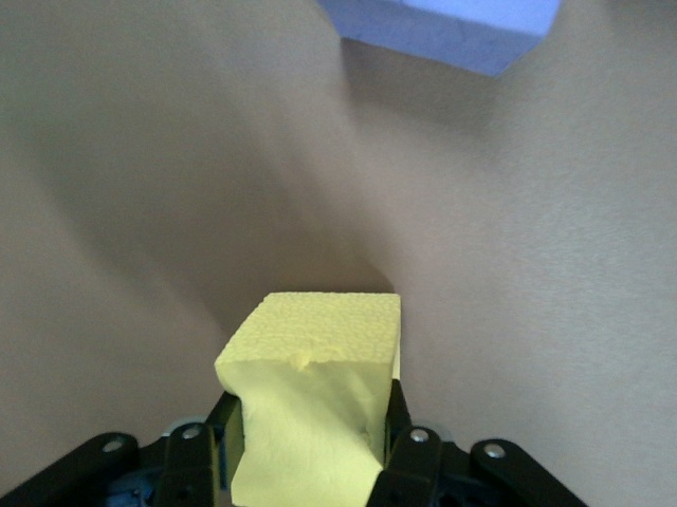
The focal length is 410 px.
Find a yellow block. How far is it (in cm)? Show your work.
Position in the image: (309, 363)
Opposite edges: (241, 399), (387, 399)
Apparent span = 387 - 241 = 146 px
True span ≈ 4.8 cm
Depth = focal length * true span / apparent span = 410 * 4.8 / 146 = 13.5 cm
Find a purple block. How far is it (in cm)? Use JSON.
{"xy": [478, 36], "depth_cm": 10.9}
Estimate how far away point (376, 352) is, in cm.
13.1
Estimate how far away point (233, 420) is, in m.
0.131
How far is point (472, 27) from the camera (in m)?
0.104
